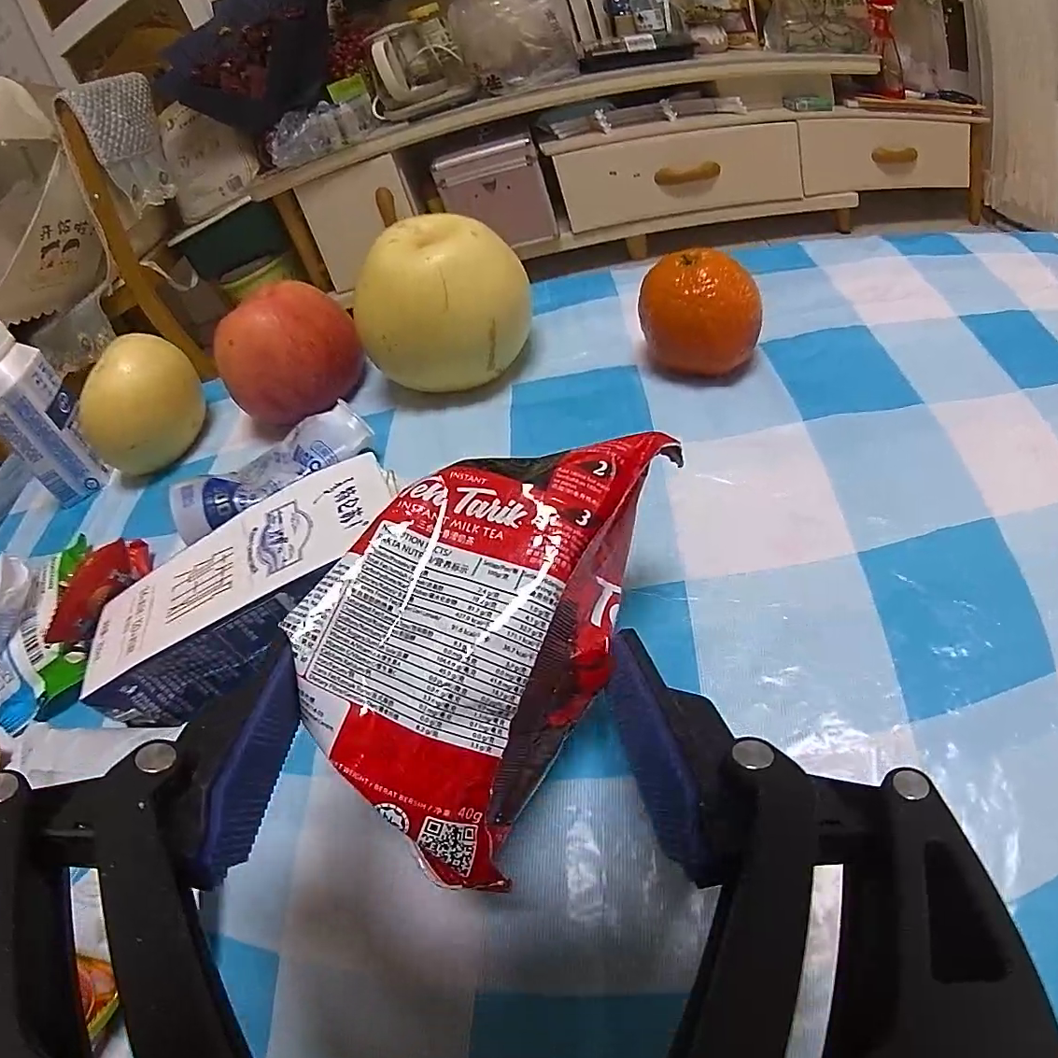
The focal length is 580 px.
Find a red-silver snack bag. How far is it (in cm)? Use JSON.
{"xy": [450, 647], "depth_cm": 10.6}
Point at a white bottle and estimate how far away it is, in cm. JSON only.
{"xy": [25, 399], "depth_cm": 27.6}
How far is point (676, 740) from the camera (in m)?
0.080
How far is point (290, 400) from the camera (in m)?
0.264
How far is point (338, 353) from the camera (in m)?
0.271
